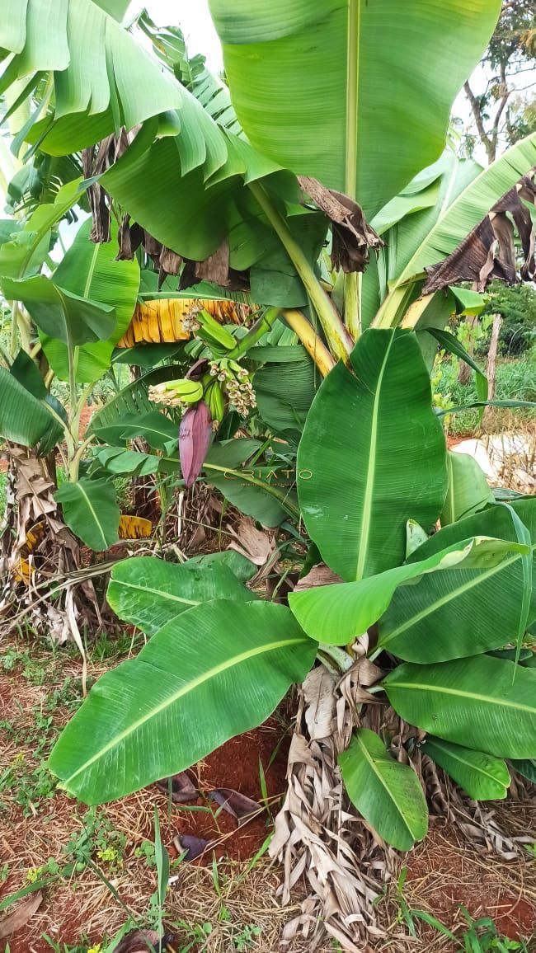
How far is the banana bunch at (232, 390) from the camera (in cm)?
106.0
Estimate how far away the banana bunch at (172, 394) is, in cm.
102.2
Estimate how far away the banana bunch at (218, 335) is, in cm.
109.1
